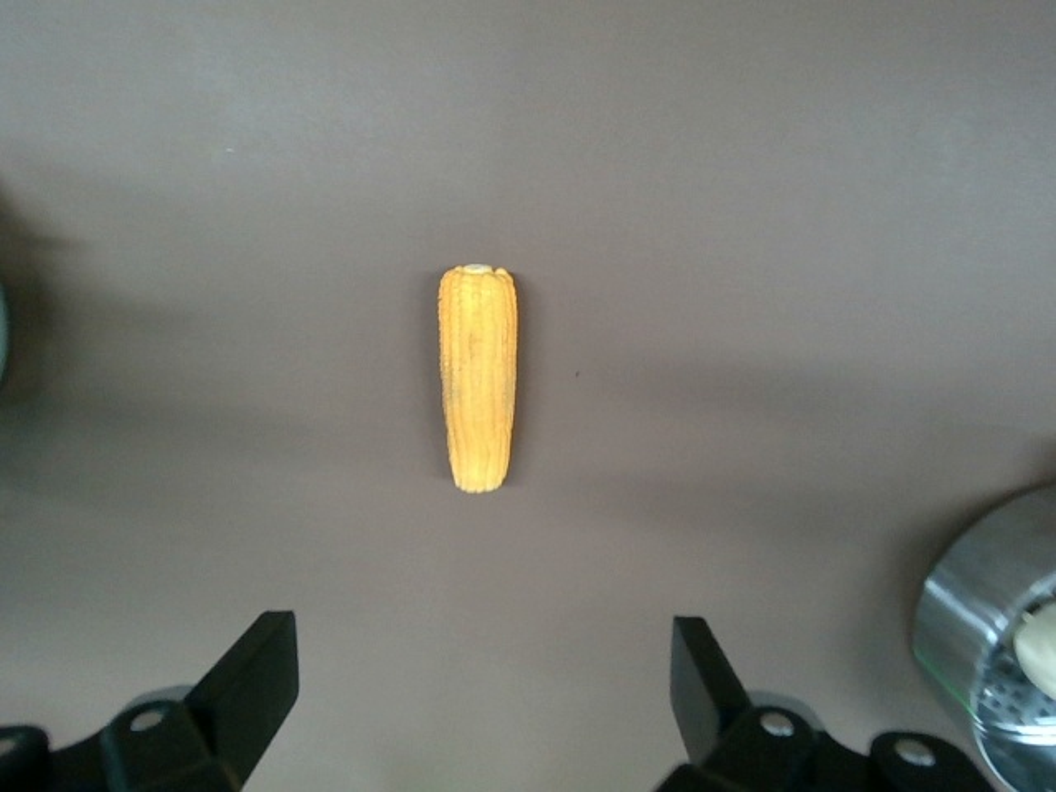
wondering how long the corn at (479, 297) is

approximately 15.6 centimetres

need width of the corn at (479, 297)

approximately 4.9 centimetres

